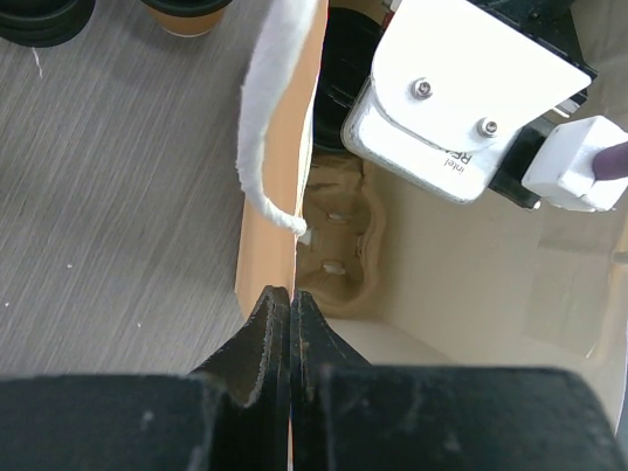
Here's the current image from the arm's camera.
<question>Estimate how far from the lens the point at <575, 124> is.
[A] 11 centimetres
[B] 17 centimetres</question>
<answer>A</answer>
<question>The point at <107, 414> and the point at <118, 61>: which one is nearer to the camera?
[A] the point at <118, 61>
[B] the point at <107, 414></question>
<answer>B</answer>
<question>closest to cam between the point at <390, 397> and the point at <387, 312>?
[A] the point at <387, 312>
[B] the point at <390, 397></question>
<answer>B</answer>
